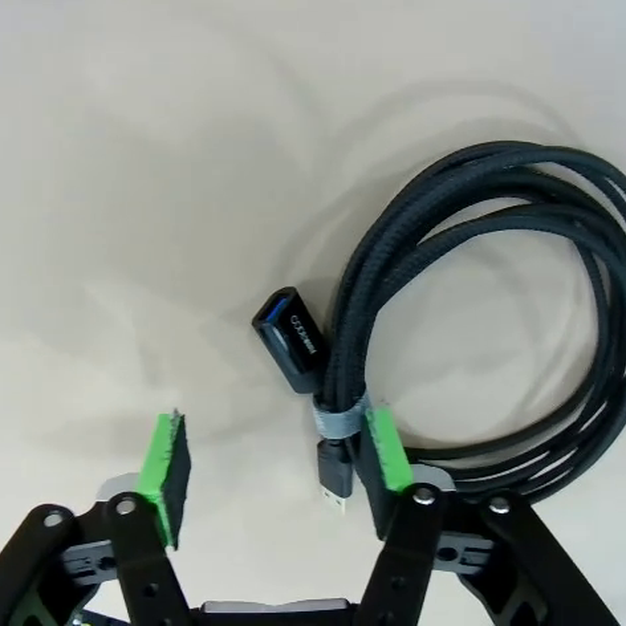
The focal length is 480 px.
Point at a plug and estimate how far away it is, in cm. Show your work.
Location: (289, 337)
Edges: (269, 299), (320, 384)
Size in pixels = √((320 - 269)² + (384 - 299)²) = 99 px
Physical size ≈ 3.1 cm
Distance from the camera = focal length · physical size / size in pixels = 480 · 3.1 / 99 = 15.0 cm
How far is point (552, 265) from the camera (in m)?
0.15
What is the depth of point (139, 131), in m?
0.13
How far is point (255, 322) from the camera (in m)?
0.14
